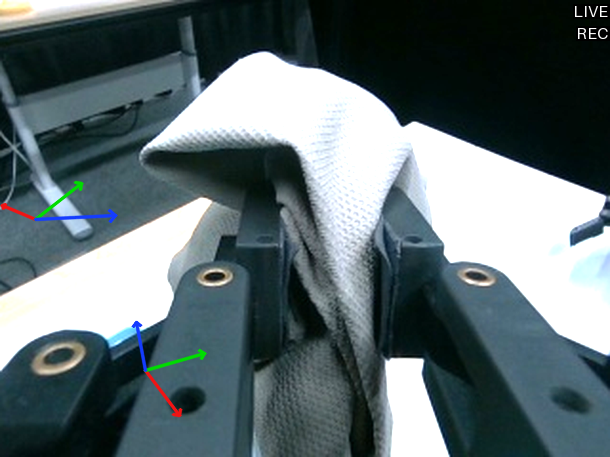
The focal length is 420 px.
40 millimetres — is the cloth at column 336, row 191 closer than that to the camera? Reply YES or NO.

NO

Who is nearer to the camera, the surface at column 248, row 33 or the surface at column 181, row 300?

It's the surface at column 181, row 300.

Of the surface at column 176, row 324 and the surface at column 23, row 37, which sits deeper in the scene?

The more distant is the surface at column 23, row 37.

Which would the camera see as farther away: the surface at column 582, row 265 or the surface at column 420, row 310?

The more distant is the surface at column 582, row 265.

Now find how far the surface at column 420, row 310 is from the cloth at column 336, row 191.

The distance is about 31 millimetres.

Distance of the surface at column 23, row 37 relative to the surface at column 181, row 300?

Around 1203 millimetres, point to point.

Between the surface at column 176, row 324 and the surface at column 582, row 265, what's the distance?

593 millimetres

